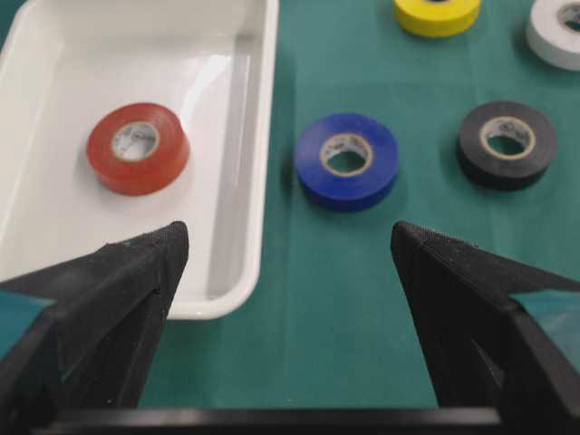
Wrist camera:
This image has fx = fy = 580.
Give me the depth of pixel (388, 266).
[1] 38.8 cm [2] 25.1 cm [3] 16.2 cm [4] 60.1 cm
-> [1] 38.8 cm
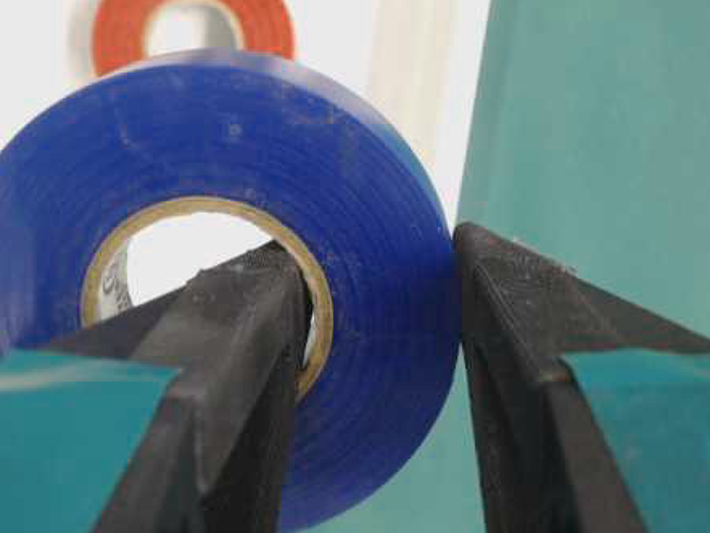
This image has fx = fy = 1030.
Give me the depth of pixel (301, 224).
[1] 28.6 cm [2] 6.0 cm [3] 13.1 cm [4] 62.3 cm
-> [3] 13.1 cm
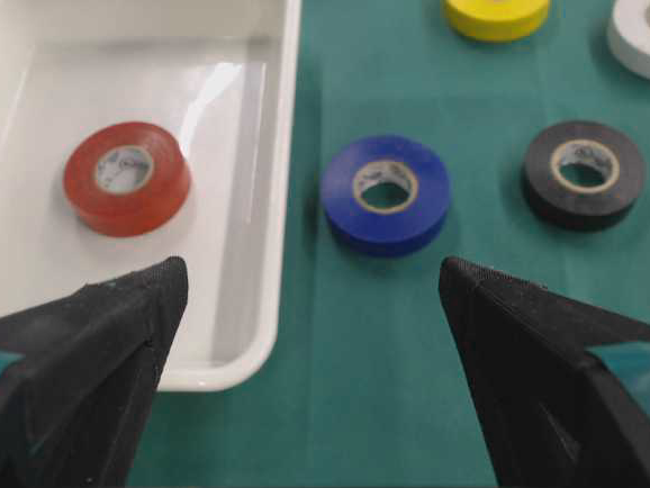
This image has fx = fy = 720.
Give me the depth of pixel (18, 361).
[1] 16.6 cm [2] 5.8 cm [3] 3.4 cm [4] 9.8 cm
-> [4] 9.8 cm
